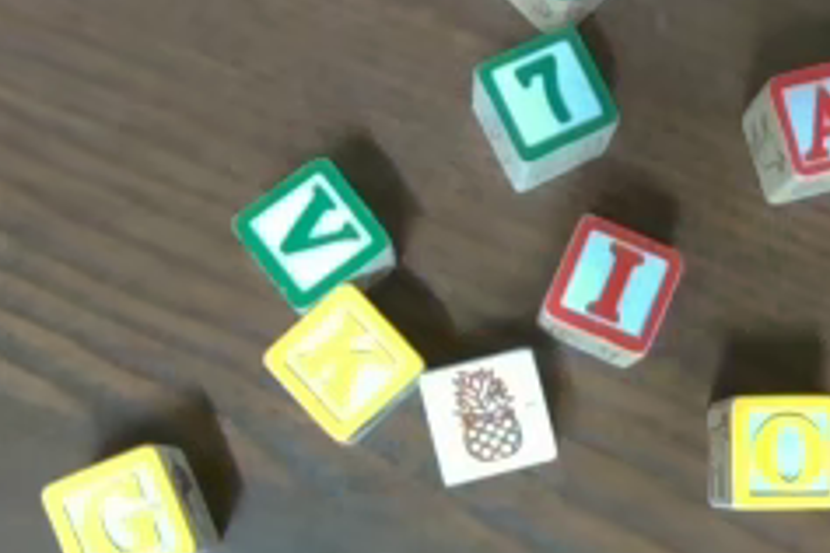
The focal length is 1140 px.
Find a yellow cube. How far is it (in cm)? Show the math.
Location: (772, 432)
Edge pixels: (775, 397), (775, 509)
Size in the image = 509 - 397 = 112 px
Real size: about 2.9 cm
Depth = focal length * real size / size in the image = 1140 * 2.9 / 112 = 29.5 cm
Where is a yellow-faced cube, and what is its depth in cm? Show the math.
Location: (344, 362)
Edge pixels: (305, 320), (388, 410)
Size in the image = sqrt((388 - 305)^2 + (410 - 320)^2) = 122 px
Real size: about 3.1 cm
Depth = focal length * real size / size in the image = 1140 * 3.1 / 122 = 29.0 cm
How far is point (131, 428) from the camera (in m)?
0.313
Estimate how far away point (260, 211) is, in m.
0.290
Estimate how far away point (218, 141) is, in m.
0.321
